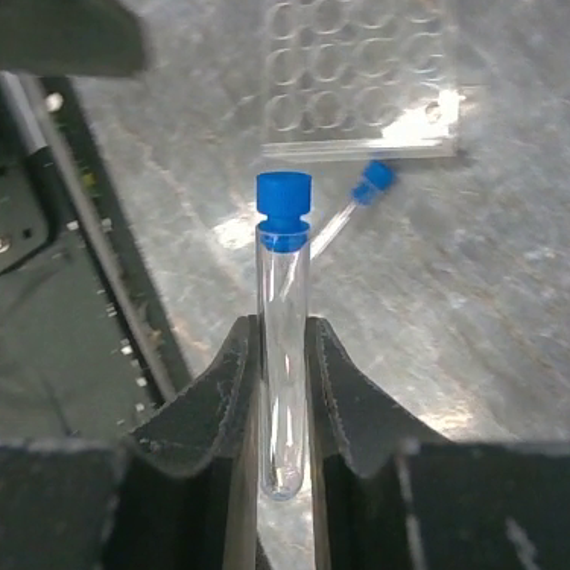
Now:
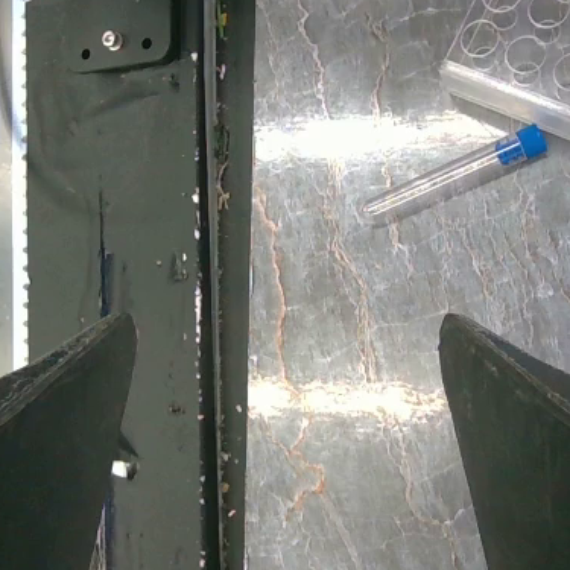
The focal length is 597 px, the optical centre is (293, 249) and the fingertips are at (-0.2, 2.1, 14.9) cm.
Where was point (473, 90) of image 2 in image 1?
[305, 156]
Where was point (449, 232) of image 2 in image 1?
[351, 284]
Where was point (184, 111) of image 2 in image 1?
[86, 277]
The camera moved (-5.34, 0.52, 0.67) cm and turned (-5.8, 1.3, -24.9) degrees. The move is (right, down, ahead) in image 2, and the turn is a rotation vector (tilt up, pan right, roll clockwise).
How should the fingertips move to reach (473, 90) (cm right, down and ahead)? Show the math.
In image 1: (305, 156)
Lens distortion: small
With the camera's turn undone = (305, 156) rotated by (5.8, -1.3, 24.9) degrees = (344, 106)
Shift in x = 344 - 473 = -129 px
Pixels from centre = 344 - 293 = 51 px
Depth = (focal length * move right - pixels from centre * move ahead) / shift = (597 * (-5.34) - 51 * 0.67) / (-129) = (-3187.98 - 34.17) / (-129) = -3222.15 / (-129) = 25.0 cm
Right of the camera = (x - centre x) * depth / focal length = (473 - 293) * 25.0 / 597 = 7.5 cm
Down from the camera = (y - centre y) * depth / focal length = (90 - 249) * 25.0 / 597 = -6.7 cm
Offset = (right, down, depth) - fingertips = (7.5, -6.7, 25.0) - (-0.2, 2.1, 14.9) = (7.7, -8.8, 10.1) cm
Is that point where the fingertips would close? no
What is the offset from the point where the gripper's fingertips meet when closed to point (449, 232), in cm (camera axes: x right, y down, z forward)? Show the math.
In image 1: (351, 284)
Lens distortion: small
With the camera's turn undone = (351, 284) rotated by (5.8, -1.3, 24.9) degrees = (331, 244)
Shift in x = 331 - 449 = -118 px
Pixels from centre = 331 - 293 = 38 px
Depth = (focal length * move right - pixels from centre * move ahead) / shift = (597 * (-5.34) - 38 * 0.67) / (-118) = (-3187.98 - 25.46) / (-118) = -3213.44 / (-118) = 27.2 cm
Right of the camera = (x - centre x) * depth / focal length = (449 - 293) * 27.2 / 597 = 7.1 cm
Down from the camera = (y - centre y) * depth / focal length = (232 - 249) * 27.2 / 597 = -0.8 cm
Offset = (right, down, depth) - fingertips = (7.1, -0.8, 27.2) - (-0.2, 2.1, 14.9) = (7.3, -2.9, 12.3) cm
Is that point where the fingertips would close? no
